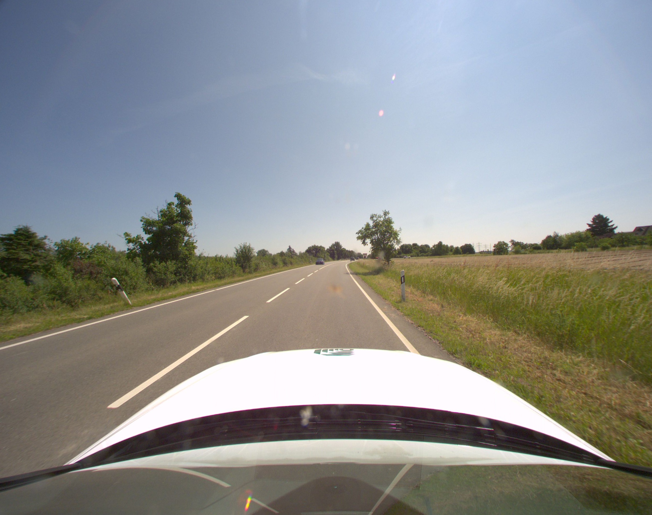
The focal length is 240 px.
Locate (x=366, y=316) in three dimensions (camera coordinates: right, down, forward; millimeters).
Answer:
(909, 1536, 6254)

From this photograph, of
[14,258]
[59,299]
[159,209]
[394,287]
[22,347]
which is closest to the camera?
[22,347]

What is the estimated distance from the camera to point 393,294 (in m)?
10.0

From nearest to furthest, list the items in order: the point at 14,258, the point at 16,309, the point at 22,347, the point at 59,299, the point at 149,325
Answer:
the point at 22,347
the point at 149,325
the point at 16,309
the point at 59,299
the point at 14,258

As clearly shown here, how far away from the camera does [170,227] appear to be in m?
16.6

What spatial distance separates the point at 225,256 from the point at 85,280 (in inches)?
727

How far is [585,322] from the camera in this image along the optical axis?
13.1 ft

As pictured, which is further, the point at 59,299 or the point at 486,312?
the point at 59,299

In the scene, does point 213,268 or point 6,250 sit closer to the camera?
point 213,268

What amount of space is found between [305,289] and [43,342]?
836 centimetres

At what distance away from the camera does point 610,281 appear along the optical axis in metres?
5.66

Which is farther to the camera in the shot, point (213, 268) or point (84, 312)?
point (213, 268)

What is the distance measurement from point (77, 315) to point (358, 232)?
21.0 meters

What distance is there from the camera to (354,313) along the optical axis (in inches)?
263

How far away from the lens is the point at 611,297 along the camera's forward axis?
15.3ft

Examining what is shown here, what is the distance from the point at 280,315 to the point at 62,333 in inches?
178

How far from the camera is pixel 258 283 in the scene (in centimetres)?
1499

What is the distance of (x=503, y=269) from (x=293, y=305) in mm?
7326

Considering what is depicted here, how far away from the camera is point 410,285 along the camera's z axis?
492 inches

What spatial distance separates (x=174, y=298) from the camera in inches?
391

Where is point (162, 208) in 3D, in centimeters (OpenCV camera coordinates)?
(-1151, -321, 1667)

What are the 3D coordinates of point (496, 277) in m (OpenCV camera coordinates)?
(5.42, 0.70, 7.94)

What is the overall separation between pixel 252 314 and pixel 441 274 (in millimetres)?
8080
